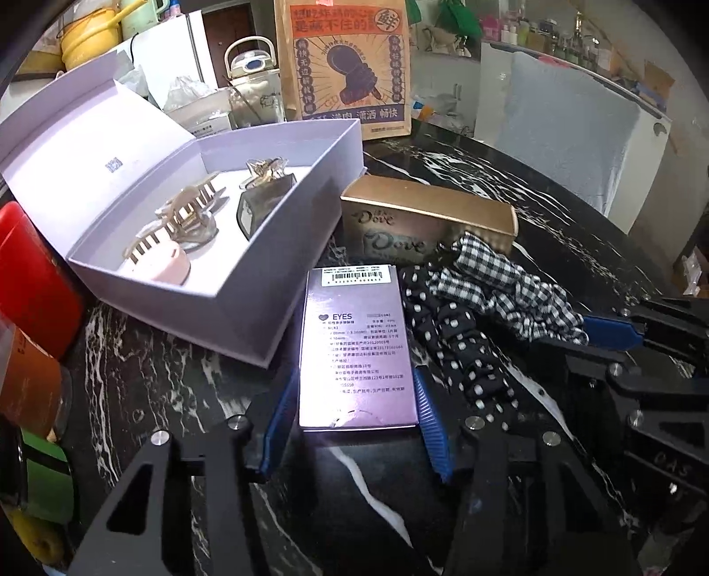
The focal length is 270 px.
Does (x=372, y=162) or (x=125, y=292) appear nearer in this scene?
(x=125, y=292)

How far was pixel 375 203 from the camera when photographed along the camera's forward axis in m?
0.143

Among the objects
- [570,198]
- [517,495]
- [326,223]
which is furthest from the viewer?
[570,198]

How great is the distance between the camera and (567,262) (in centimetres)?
16.7

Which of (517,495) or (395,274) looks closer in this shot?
(517,495)

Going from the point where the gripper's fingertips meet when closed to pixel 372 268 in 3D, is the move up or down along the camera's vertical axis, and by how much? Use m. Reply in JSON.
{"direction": "up", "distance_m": 0.052}

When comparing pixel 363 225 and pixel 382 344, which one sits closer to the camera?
pixel 382 344

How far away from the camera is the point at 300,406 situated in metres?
0.105

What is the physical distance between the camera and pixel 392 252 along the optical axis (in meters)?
0.163

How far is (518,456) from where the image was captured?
0.201 feet

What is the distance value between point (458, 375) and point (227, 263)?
171 millimetres

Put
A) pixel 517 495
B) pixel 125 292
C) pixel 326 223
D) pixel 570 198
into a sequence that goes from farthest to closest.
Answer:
pixel 570 198, pixel 326 223, pixel 125 292, pixel 517 495

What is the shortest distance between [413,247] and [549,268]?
0.367ft

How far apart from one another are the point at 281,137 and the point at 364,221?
7.12 inches

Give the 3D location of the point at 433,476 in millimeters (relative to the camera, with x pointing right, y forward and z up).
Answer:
(35, 98, -78)

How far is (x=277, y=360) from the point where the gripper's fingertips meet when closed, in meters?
0.042

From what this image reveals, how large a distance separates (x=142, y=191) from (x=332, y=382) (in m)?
0.287

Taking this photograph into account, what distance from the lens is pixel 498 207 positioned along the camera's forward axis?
13.5cm

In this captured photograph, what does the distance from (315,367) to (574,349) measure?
0.120 m

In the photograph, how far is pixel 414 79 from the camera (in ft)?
5.165

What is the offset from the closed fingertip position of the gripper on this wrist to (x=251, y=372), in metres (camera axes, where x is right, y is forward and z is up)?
(-0.055, 0.006, -0.004)

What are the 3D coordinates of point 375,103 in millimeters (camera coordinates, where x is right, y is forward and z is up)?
(27, 277, 246)

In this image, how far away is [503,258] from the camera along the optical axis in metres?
0.120

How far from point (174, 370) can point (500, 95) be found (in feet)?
5.966

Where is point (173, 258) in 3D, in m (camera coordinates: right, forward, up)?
(-0.132, 0.167, 0.031)

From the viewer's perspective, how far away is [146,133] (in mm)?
214

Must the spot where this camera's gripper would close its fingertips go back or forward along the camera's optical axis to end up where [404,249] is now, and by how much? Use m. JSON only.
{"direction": "forward", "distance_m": 0.026}
